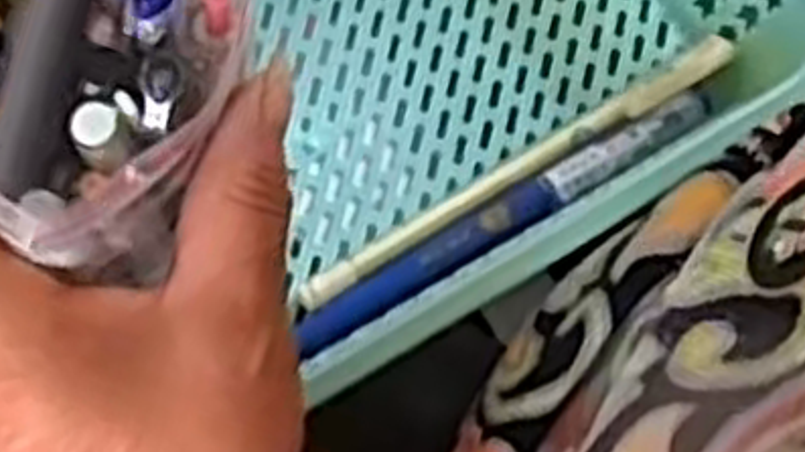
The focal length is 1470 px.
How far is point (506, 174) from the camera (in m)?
0.405
